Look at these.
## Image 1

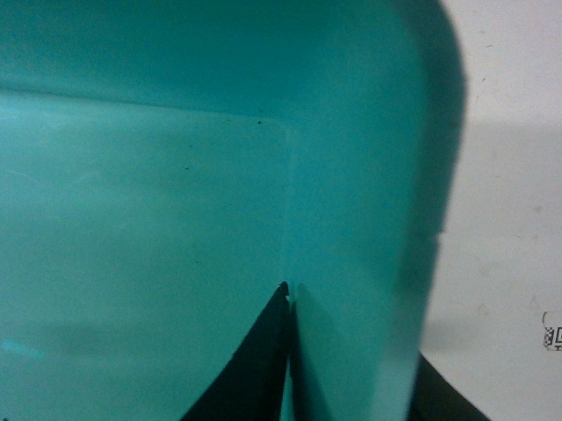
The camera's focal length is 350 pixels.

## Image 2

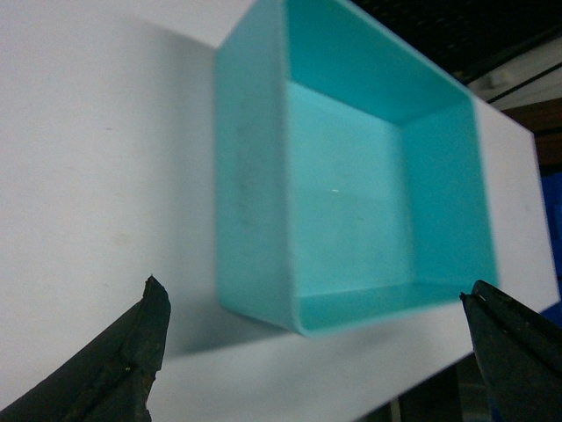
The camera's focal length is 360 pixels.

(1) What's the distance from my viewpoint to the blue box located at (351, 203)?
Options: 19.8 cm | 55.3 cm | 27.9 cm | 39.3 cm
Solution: 39.3 cm
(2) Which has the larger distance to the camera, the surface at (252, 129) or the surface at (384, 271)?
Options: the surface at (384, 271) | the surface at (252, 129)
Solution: the surface at (384, 271)
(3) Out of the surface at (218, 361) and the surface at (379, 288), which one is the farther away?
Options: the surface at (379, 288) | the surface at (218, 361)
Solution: the surface at (379, 288)
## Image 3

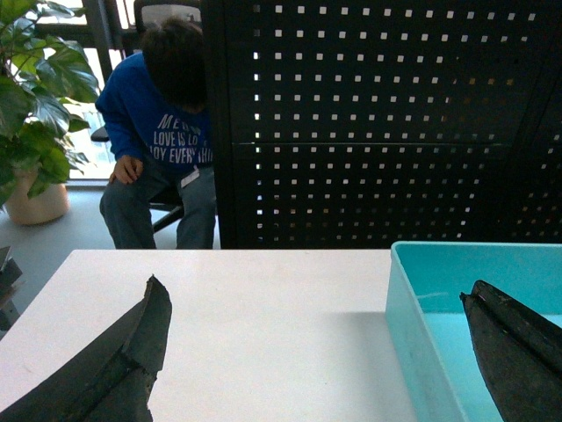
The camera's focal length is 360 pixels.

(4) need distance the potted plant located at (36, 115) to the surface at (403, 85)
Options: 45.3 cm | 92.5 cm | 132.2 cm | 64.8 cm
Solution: 132.2 cm
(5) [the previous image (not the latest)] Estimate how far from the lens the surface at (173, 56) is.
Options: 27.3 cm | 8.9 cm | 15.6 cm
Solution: 27.3 cm
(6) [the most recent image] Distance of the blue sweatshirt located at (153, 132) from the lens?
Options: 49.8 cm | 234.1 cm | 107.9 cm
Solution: 107.9 cm
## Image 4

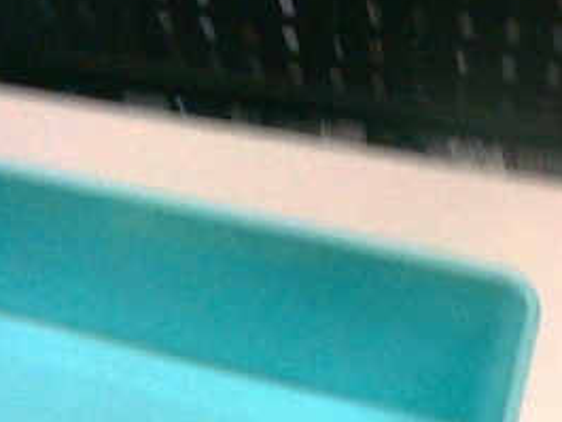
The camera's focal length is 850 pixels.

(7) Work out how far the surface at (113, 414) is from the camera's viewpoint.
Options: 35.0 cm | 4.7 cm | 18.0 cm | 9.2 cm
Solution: 35.0 cm
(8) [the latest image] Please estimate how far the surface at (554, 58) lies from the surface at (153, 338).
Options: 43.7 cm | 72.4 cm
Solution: 43.7 cm
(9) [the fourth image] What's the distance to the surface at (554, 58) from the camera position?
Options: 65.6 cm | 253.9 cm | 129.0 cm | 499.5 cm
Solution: 65.6 cm
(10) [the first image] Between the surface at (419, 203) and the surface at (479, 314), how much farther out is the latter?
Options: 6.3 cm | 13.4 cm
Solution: 6.3 cm
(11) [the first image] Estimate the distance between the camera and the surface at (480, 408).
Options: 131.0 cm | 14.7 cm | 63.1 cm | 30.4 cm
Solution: 14.7 cm
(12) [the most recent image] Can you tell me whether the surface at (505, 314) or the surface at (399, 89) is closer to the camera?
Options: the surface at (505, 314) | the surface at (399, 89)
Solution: the surface at (505, 314)
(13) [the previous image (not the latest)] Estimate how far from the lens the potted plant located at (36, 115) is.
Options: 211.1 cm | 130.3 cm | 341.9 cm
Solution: 130.3 cm
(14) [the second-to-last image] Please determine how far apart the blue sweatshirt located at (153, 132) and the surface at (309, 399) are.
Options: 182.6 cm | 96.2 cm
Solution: 96.2 cm
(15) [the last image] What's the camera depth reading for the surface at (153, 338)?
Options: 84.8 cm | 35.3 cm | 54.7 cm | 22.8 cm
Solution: 35.3 cm
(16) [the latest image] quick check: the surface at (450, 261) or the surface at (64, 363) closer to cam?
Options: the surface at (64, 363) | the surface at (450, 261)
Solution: the surface at (450, 261)
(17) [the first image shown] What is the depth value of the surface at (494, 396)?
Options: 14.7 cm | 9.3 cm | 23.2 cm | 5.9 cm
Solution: 14.7 cm
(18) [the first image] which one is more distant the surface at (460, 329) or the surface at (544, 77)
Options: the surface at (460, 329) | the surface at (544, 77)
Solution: the surface at (460, 329)
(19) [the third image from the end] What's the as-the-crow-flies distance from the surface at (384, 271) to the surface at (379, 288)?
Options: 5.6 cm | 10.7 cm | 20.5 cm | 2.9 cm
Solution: 2.9 cm
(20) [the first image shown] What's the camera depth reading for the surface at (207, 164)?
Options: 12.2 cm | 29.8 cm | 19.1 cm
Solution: 12.2 cm
